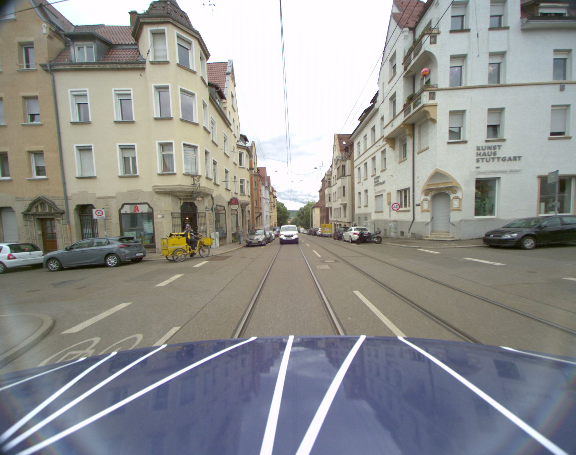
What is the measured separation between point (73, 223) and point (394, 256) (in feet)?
62.5

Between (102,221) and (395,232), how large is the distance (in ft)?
69.0

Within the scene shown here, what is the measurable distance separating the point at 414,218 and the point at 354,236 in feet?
14.6

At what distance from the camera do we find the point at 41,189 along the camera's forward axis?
1335 centimetres

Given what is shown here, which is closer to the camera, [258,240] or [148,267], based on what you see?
[148,267]

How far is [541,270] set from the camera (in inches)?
250

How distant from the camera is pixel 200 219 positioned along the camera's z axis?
14594mm

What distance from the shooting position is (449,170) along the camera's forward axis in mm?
12685

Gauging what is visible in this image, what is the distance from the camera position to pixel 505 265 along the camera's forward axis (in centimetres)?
729

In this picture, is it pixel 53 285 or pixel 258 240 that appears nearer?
pixel 53 285

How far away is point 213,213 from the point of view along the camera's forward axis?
16.4 metres

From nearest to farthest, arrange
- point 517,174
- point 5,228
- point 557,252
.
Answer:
point 557,252, point 517,174, point 5,228

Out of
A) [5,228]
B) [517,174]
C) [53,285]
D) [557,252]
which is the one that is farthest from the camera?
[5,228]

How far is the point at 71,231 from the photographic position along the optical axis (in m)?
13.5

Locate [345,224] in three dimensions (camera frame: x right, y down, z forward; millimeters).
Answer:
(9626, -534, 34920)

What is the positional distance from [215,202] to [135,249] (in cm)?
733

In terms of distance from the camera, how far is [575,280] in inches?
214

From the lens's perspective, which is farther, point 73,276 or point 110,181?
point 110,181

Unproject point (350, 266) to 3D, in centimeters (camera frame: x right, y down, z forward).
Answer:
(253, 158, 841)

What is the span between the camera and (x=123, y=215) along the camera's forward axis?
1342cm

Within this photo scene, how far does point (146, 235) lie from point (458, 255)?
1741 centimetres

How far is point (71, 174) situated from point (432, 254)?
21.2 meters

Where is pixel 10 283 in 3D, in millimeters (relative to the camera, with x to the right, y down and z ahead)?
(-10507, 2132, 8231)
